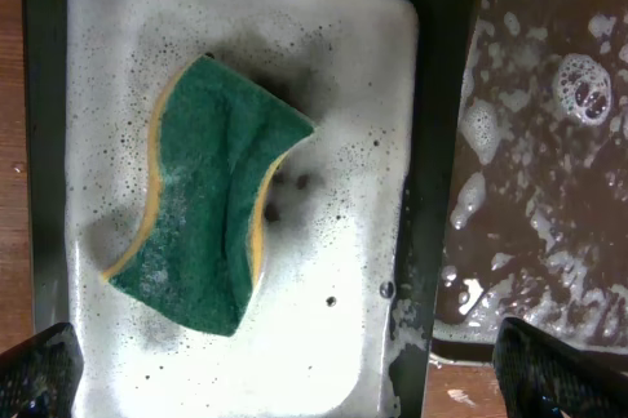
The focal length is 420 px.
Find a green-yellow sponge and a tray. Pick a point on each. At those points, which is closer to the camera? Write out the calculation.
Green-yellow sponge: at (225, 129), depth ≈ 18.6 cm
Tray: at (319, 364), depth ≈ 24.0 cm
Depths: 18.6 < 24.0
Closer: green-yellow sponge
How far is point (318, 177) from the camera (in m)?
0.22
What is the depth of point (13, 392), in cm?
7.3
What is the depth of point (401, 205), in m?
0.24
